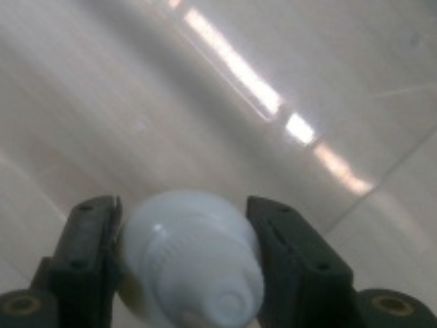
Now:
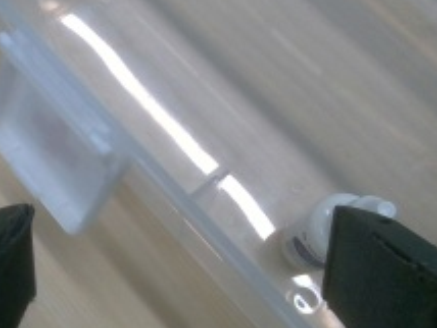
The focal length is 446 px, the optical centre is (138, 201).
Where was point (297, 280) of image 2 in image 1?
hidden
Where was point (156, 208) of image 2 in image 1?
out of view
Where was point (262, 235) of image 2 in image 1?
hidden
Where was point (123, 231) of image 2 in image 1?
out of view
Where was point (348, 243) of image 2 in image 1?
on the gripper
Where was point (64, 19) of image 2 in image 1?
out of view
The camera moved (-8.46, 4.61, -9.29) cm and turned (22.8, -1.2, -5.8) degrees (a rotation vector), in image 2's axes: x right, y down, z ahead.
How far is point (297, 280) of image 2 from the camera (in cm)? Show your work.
Same point in image 1: hidden, so can't triangulate
Estimated depth ≈ 23.0 cm
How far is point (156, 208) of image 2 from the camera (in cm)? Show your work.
Same point in image 1: out of view, so can't triangulate
Estimated depth ≈ 24.3 cm
